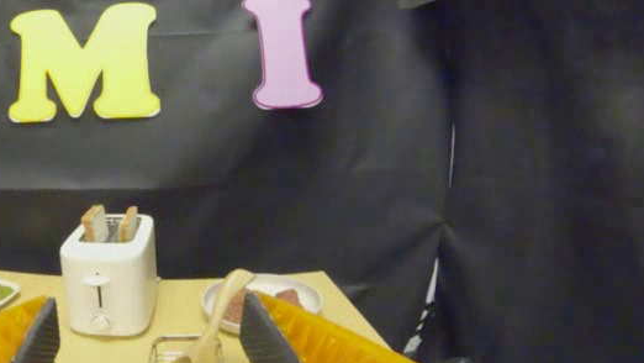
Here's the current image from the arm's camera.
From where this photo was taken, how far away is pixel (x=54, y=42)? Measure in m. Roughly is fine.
0.67 m
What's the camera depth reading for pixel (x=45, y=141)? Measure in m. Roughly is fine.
0.68 m
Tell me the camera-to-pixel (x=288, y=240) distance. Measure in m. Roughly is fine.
0.94 m
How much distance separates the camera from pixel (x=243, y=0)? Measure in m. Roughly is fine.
0.81 m
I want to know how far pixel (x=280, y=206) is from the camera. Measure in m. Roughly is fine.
0.92 m
